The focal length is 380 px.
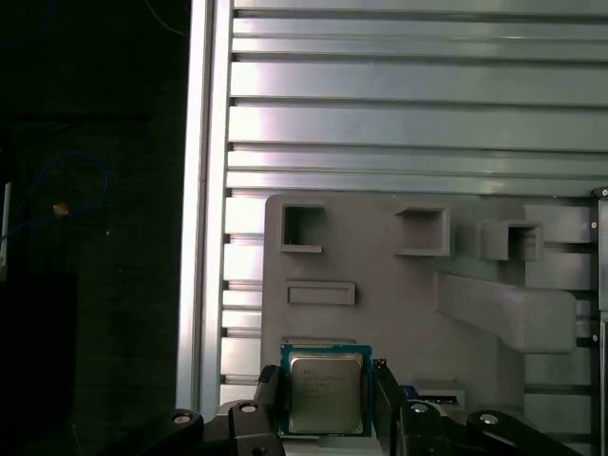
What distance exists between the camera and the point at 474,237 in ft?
1.024

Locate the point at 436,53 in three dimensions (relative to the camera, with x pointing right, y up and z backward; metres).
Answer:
(0.117, 0.158, -0.325)

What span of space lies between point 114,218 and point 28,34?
2.259 feet

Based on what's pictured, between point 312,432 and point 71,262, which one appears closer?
point 312,432

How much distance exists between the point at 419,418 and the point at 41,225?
4.600 feet

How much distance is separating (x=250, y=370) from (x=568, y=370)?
0.269m

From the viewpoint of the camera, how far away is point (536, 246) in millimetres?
276

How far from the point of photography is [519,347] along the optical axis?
174 millimetres

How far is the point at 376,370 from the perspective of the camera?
0.485 feet

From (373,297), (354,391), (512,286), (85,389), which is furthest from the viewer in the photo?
(85,389)

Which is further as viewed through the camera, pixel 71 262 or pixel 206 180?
pixel 71 262

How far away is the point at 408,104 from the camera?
32.5cm

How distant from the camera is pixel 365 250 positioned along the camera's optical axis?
1.028 feet

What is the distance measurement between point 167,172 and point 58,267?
1.515 ft

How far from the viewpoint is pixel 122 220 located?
3.916 feet

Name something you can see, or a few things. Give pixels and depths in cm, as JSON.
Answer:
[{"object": "cpu", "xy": [325, 389], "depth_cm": 15.0}, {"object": "grey fixture plate", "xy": [399, 286], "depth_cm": 31.1}]

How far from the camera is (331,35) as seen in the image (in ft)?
1.077

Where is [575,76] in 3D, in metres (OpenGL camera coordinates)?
(0.235, 0.136, -0.320)
